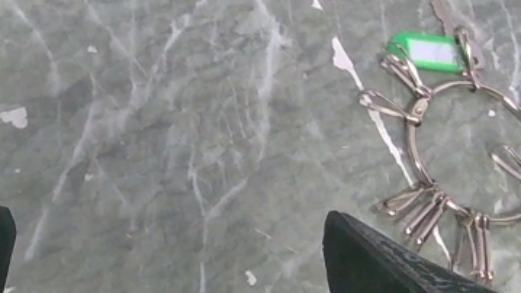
If you swept your gaze across the photo from one side edge to the other, which edge, left or right, should you start from to reach the green key near (x=425, y=54) as early as possible? Return JSON. Answer: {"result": "right"}
Would the centre of the photo get closer to the green key near (x=425, y=54) if the green key near (x=425, y=54) were nudged slightly leftward? Return JSON. Answer: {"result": "yes"}
